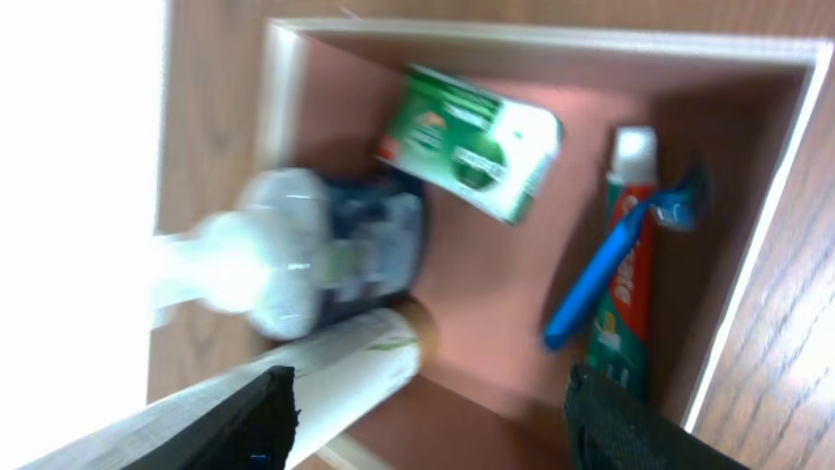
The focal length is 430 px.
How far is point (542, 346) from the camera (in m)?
0.231
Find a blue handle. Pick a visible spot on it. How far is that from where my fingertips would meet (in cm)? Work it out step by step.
Where the fingertips would meet: pixel (415, 386), depth ≈ 9.5 cm
Blue handle: pixel (583, 294), depth ≈ 20.6 cm
Ahead = object depth - fingertip depth = 20.6 - 9.5 = 11.1 cm
Right of the fingertips ≈ 8.1 cm
Down from the fingertips ≈ -0.5 cm
Straight-line distance = sqrt(ahead^2 + right^2 + down^2) = sqrt(11.1^2 + 8.1^2 + (-0.5)^2) = 13.8 cm
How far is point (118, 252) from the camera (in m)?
0.419
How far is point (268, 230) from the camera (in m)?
0.167
